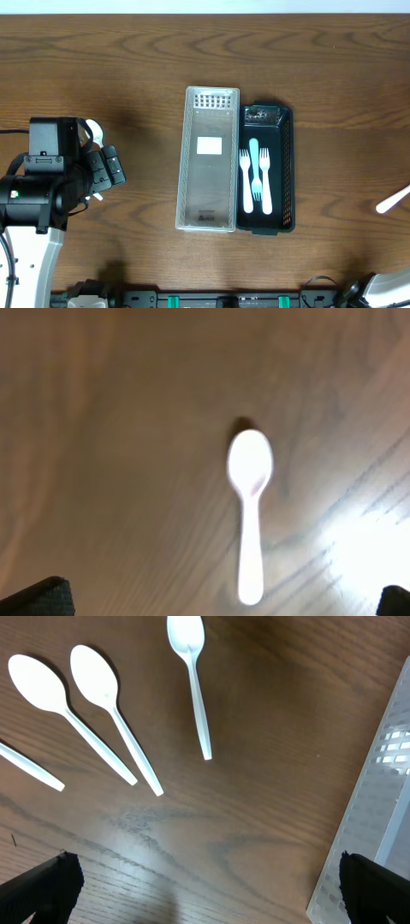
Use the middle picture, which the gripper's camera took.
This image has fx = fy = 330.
How should I move, left or right, to get my gripper in line with the spoon at 248,509? Answer: Right
What is the projected distance from the fingertips to the spoon at 248,509 along the approach direction? A rough figure will do. Answer: 17 cm
